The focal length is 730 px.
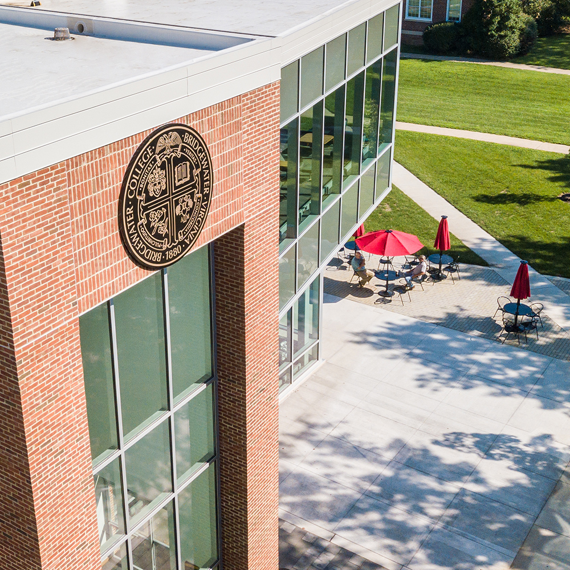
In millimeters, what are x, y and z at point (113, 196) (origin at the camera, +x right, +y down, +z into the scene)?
(-1762, -903, 7504)

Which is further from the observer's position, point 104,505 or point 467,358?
point 467,358

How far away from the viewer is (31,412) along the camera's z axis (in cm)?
703

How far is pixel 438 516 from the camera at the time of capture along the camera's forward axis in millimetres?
14609

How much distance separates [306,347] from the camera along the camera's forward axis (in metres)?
18.7

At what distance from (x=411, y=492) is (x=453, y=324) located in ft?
24.5

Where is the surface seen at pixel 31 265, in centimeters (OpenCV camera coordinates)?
(-231, -17, 666)

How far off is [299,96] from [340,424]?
26.8 ft

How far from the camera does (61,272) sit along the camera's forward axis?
7.02m

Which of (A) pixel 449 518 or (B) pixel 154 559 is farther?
(A) pixel 449 518

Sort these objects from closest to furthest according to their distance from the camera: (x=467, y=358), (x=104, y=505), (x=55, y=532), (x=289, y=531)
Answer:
(x=55, y=532) < (x=104, y=505) < (x=289, y=531) < (x=467, y=358)

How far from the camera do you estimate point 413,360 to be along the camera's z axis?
64.7 feet

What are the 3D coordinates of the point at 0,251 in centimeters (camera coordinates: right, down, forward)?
(-246, -29, 633)

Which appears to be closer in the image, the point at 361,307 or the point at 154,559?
the point at 154,559

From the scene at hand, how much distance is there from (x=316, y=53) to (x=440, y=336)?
1064cm

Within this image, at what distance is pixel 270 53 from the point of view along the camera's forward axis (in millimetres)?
9648

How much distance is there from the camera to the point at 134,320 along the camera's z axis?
29.2 feet

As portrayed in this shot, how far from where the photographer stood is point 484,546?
1388 cm

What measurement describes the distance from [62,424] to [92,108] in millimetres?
3168

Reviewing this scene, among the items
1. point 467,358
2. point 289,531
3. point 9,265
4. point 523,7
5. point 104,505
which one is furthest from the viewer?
point 523,7

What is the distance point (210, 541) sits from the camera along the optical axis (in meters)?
11.8

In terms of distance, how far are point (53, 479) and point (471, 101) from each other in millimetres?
38247

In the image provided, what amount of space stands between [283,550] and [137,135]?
910cm
